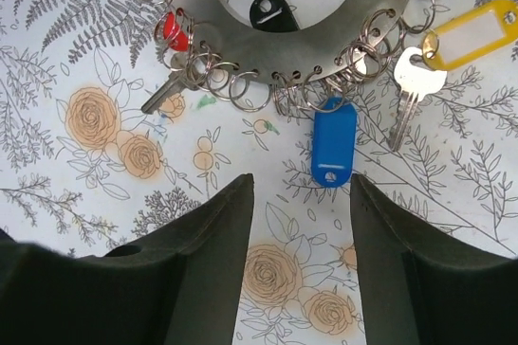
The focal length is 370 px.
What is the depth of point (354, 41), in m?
0.190
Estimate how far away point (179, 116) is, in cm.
22.0
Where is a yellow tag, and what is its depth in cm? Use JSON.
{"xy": [494, 25], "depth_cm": 17.7}
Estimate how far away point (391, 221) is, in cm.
9.5
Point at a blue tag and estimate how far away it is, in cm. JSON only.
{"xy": [334, 140], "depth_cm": 19.5}
